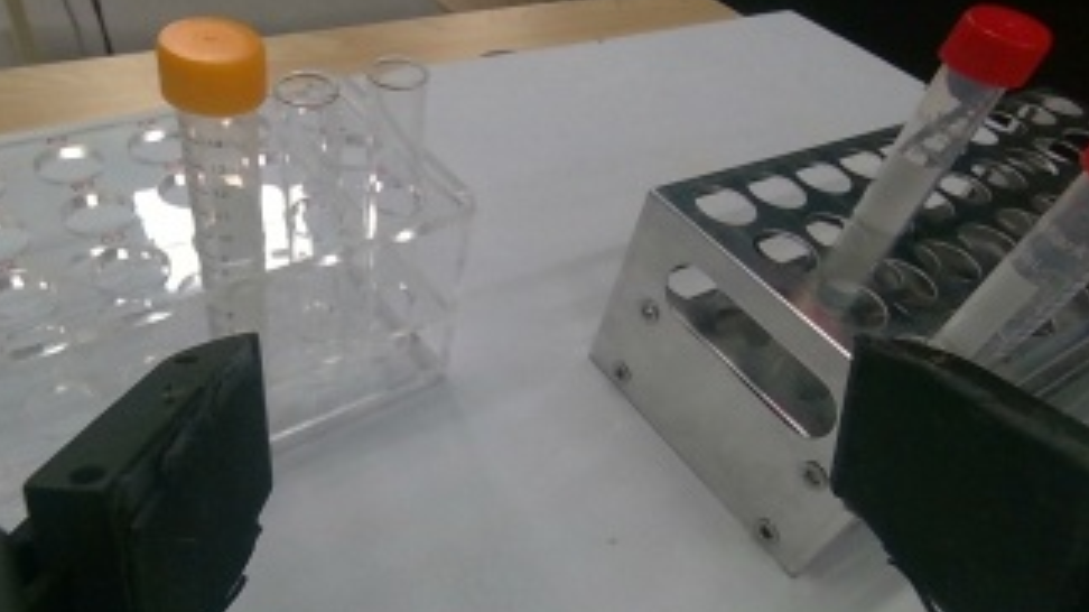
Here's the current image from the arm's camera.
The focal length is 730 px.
What's the distance to the red cap at 999,42 from the camera position? Tell me briefly.
=> Approximately 7 in.
Would the red cap at 999,42 go between two walls 0.33 in apart? (Y/N)
=> N.
